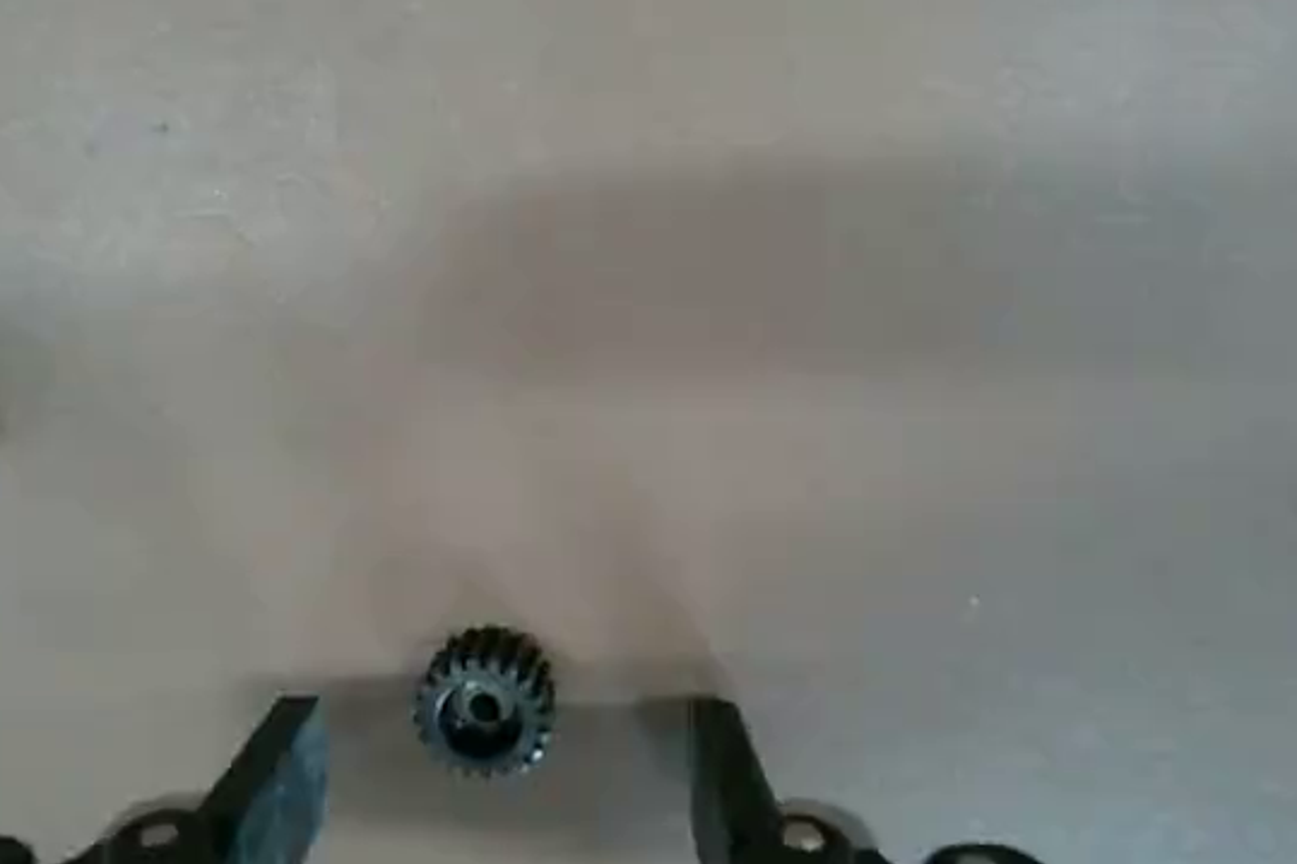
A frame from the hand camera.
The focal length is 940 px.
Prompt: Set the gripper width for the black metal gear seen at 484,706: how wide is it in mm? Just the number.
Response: 21

